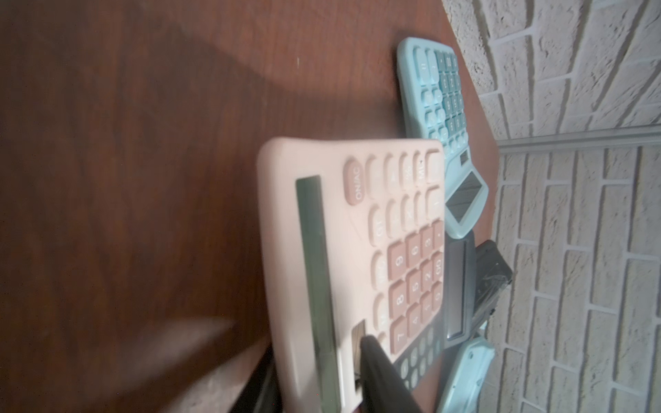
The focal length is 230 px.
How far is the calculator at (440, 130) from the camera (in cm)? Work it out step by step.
Real size ≈ 15.2 cm
Opposite edges: (418, 38), (465, 235)
Size in the image = √((465 - 418)² + (235 - 38)²) = 203 px
Distance from the camera = focal length · real size / size in the image = 230 · 15.2 / 203 = 17.2 cm
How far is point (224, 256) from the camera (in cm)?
9.4
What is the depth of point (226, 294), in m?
0.10
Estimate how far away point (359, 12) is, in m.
0.14
